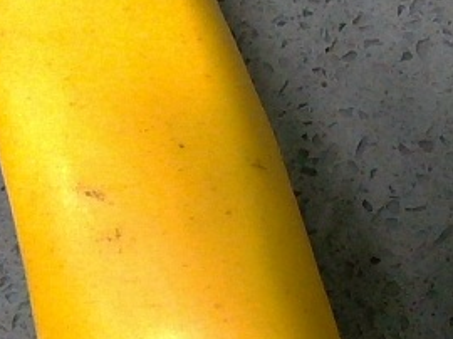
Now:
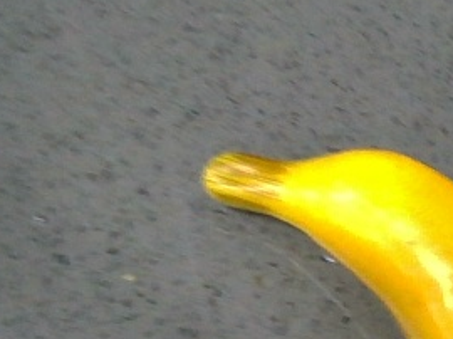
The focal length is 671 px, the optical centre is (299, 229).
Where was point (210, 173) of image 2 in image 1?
out of view
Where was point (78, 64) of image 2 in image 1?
out of view
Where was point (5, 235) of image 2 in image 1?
out of view
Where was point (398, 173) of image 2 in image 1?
out of view
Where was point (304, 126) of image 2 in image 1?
out of view
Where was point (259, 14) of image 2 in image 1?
out of view
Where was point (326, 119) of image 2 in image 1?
out of view
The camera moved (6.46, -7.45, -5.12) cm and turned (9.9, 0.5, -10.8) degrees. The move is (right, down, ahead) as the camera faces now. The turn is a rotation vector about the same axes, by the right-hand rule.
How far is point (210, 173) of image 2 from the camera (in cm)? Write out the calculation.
Same point in image 1: out of view, so can't triangulate
Depth by eye ≈ 19.4 cm
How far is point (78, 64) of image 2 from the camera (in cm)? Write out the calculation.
Same point in image 1: out of view, so can't triangulate
Depth by eye ≈ 21.8 cm
